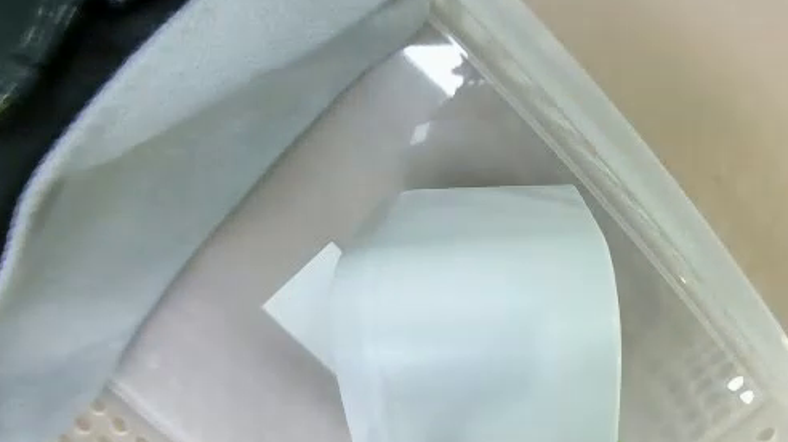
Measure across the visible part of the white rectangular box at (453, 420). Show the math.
True size: about 4.5 cm
Edges: (348, 424), (618, 416)
Size in the image = sqrt((618 - 348)^2 + (424 - 416)^2) = 270 px
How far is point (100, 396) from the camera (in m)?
0.195
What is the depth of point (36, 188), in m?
0.068
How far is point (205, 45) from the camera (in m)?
0.071
